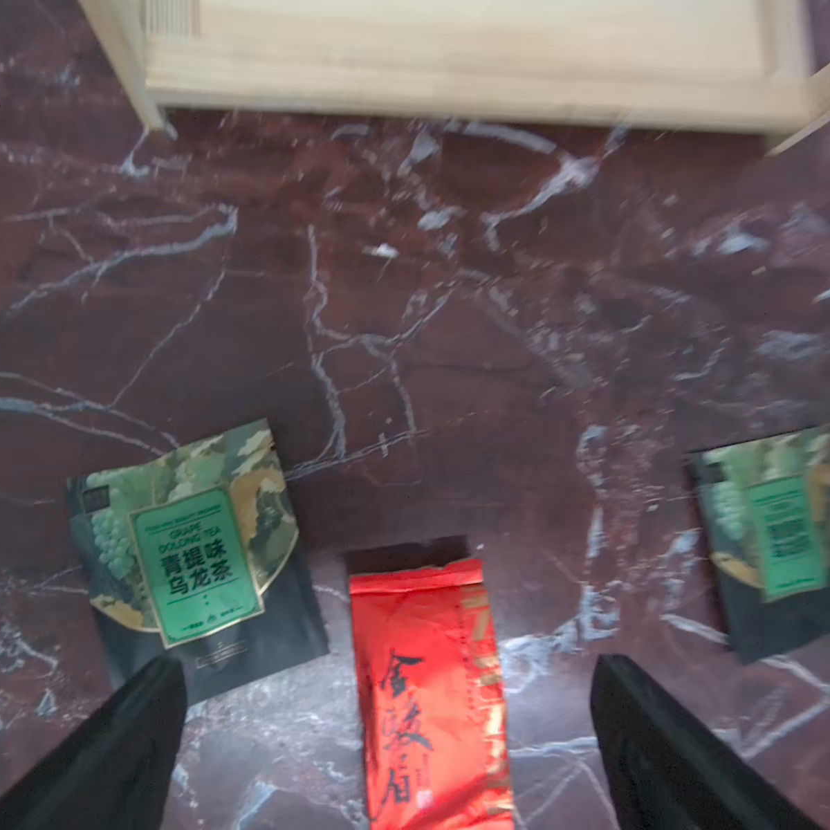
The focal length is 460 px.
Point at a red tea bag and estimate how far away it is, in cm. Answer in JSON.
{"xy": [427, 652], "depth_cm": 17.6}
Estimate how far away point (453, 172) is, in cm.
21.3
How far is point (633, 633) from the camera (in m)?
0.207
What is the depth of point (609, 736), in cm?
8.8
